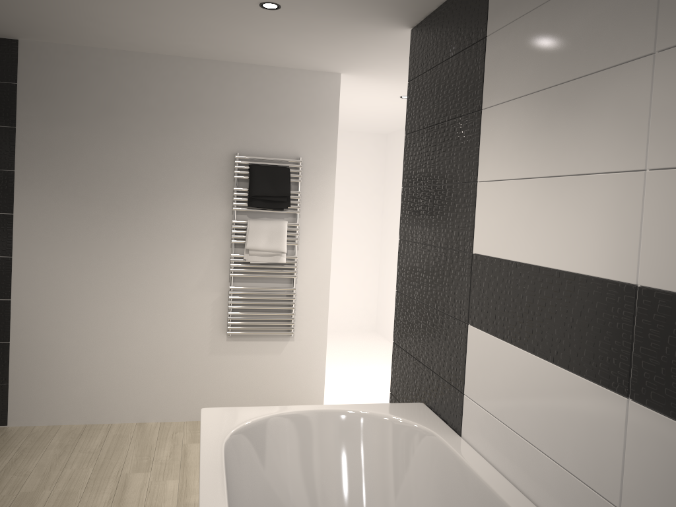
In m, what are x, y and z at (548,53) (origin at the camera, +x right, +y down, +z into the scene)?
(0.66, -0.57, 1.84)

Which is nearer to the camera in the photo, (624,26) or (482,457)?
(624,26)

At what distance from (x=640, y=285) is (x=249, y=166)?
3.03 m

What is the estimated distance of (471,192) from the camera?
7.64 ft

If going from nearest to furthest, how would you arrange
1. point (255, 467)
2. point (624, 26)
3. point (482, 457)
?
point (624, 26)
point (482, 457)
point (255, 467)

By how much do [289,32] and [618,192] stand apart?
7.55ft

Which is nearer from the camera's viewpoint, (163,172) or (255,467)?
(255,467)

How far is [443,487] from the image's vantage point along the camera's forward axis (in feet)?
7.24

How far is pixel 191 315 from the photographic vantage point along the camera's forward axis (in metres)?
4.09

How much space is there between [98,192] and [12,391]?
56.0 inches

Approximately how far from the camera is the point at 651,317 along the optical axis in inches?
54.1

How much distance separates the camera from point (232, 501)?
211 cm

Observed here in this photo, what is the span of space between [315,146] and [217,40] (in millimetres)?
1030

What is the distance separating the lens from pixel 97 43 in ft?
12.3

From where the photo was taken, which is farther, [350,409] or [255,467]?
[350,409]

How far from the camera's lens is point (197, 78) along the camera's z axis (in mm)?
4007

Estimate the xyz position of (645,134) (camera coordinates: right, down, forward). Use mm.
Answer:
(745, -242, 1418)

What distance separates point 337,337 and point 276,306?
3.04m

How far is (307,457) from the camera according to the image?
2.46 metres

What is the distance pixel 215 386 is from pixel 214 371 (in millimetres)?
110

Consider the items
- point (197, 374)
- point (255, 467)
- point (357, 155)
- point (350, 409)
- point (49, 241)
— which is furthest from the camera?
point (357, 155)

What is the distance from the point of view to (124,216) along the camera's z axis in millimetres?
3954

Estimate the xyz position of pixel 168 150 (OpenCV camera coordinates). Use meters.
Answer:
(-1.16, -0.57, 3.99)
